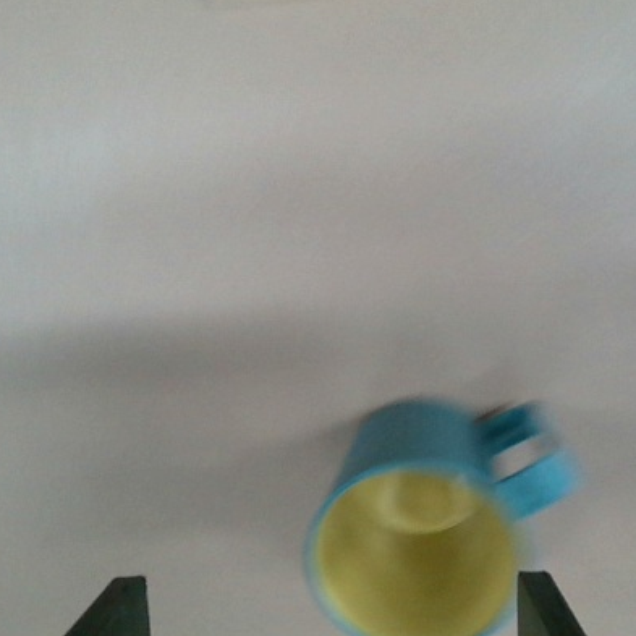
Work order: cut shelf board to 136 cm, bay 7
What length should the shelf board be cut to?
136 cm
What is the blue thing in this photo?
It is a mug with a handle.
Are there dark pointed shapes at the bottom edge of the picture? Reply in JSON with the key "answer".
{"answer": "yes"}
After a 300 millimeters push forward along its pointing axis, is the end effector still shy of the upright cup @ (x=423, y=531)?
no
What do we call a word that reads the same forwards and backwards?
It is called a palindrome.
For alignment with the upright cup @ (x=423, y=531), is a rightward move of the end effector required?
yes
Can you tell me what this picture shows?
A slightly blurry view of a mug with a yellow inside on a plain pale surface, with two dark gripper tips at the bottom edge.
